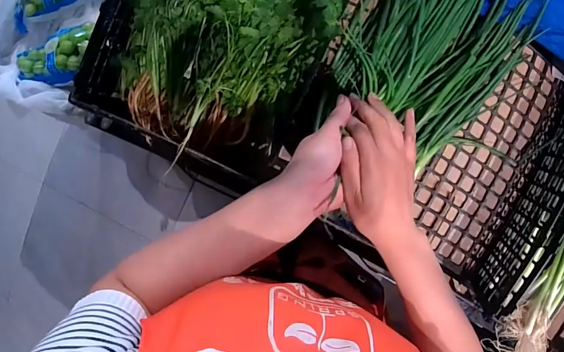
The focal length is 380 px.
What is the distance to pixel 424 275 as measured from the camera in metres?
0.354

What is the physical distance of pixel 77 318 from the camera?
249mm

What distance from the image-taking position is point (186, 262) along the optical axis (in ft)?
1.070

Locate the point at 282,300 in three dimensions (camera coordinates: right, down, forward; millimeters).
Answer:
(2, 97, 287)

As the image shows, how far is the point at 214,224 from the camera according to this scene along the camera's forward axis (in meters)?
0.331

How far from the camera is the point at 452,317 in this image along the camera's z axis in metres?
0.349

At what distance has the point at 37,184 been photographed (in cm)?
138.7

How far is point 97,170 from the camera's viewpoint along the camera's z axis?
137.7 centimetres

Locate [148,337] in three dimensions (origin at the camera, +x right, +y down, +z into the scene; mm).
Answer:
(-86, 106, 223)

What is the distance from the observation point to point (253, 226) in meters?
0.328

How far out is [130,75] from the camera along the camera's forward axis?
48.7 cm

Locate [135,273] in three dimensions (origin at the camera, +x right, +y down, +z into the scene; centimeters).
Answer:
(-13.7, 9.0, 33.0)
